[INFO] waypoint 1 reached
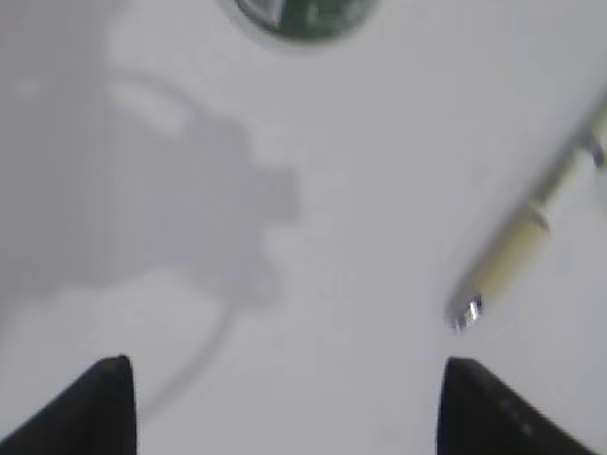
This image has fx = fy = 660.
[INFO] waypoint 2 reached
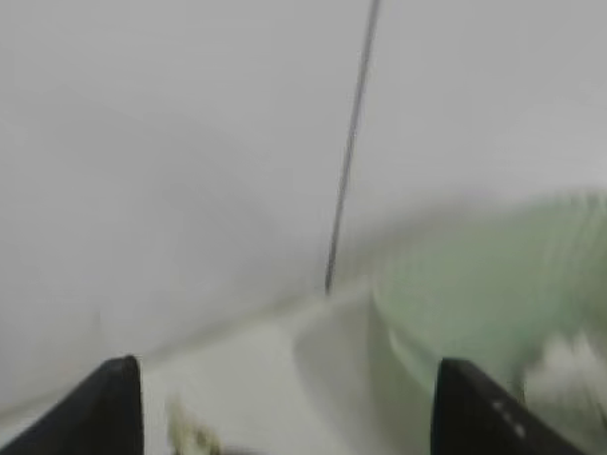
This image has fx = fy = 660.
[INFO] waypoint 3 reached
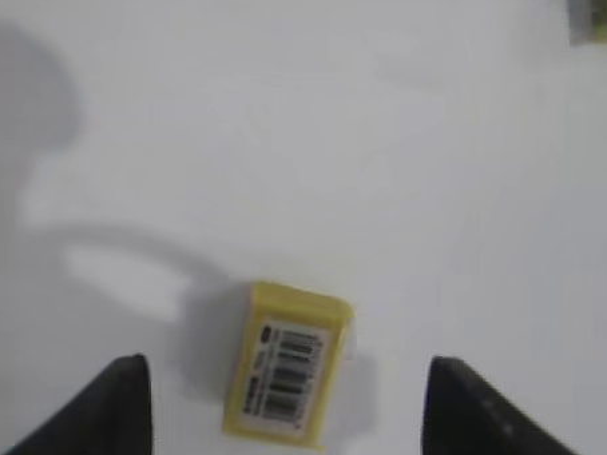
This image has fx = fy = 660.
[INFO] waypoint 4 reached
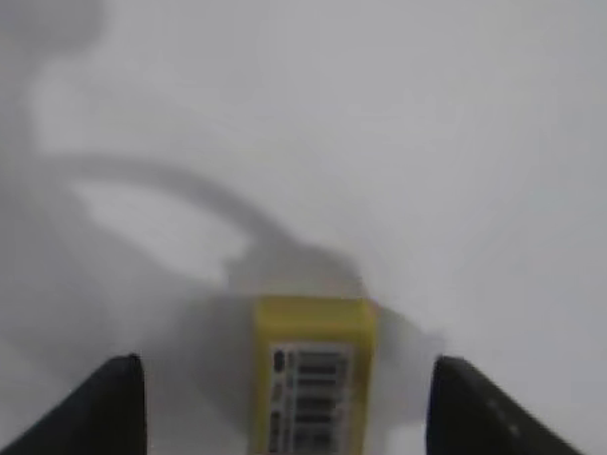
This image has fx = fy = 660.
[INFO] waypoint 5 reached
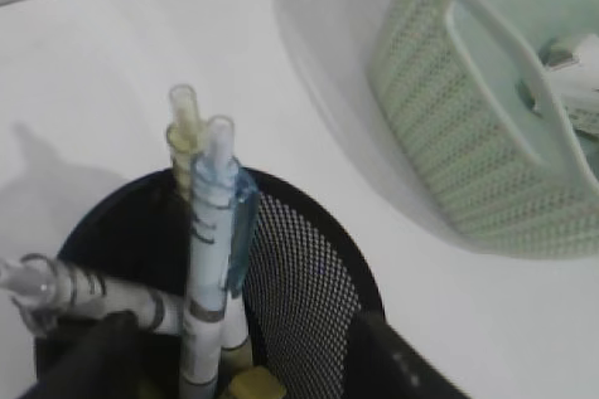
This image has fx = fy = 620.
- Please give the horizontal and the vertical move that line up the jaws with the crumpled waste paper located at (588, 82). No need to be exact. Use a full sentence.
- You point straight at the crumpled waste paper located at (588, 82) after moving 7 in right and 1 in up.
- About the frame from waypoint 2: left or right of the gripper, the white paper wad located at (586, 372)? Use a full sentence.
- To grasp the white paper wad located at (586, 372), the jaws have to slide right.
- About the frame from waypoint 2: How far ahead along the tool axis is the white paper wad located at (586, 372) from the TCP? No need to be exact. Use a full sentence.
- The gripper's remaining advance to be level with the white paper wad located at (586, 372) is 9 in.
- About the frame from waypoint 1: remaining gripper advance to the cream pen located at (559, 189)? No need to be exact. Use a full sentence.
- Depth-wise, along the approach, the cream pen located at (559, 189) lies in front of the fingers by 6 in.
